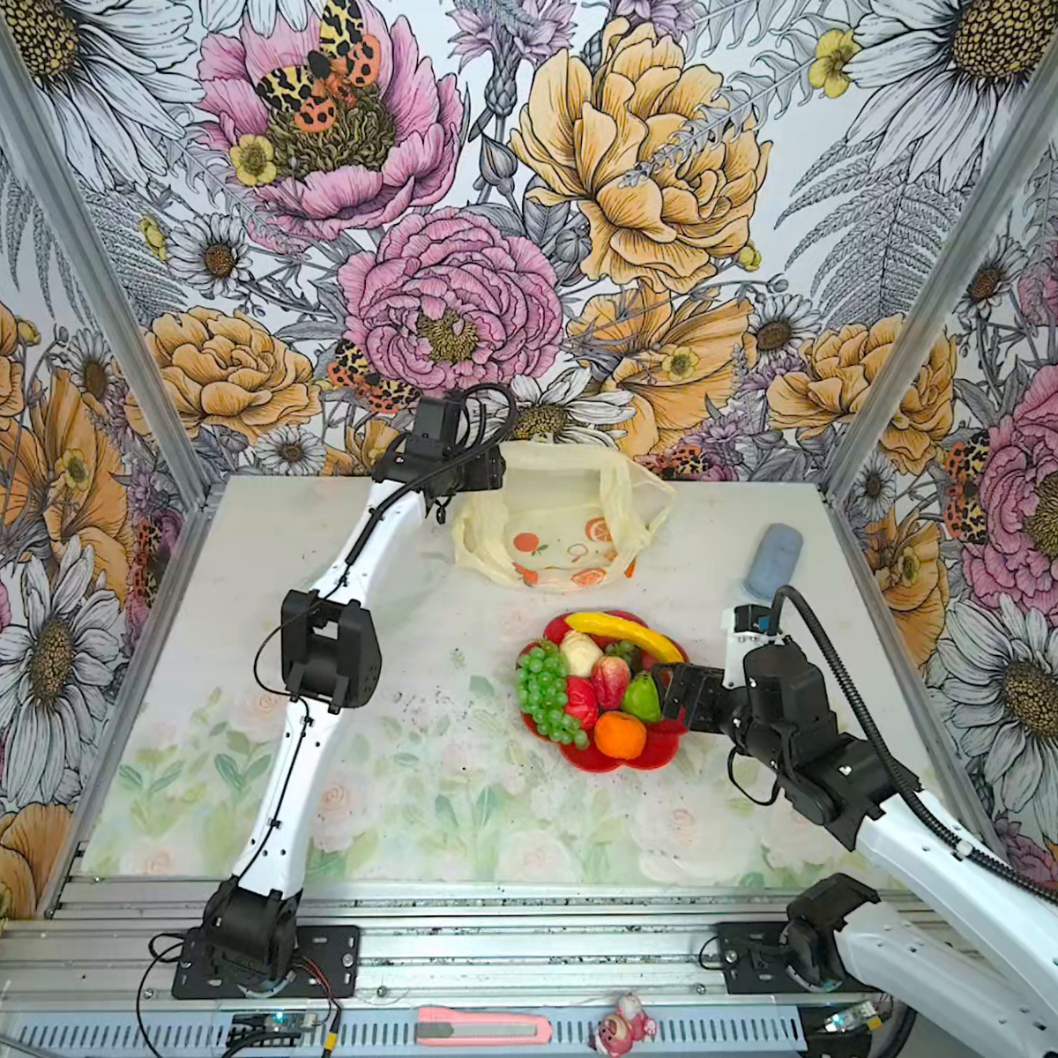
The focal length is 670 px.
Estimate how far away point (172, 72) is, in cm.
77.7
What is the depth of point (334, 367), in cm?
108.5
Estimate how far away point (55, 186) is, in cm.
83.8
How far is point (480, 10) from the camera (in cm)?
74.6
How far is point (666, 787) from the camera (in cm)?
88.9
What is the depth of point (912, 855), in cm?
51.5
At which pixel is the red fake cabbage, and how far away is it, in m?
(582, 703), 0.894 m
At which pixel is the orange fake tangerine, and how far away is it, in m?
(618, 733), 0.876 m
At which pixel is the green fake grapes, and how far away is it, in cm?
(542, 672), 89.0 cm
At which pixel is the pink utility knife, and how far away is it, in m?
(436, 1025), 0.708 m
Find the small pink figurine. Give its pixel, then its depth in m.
(628, 1025), 0.693 m
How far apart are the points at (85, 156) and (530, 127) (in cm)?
56.0
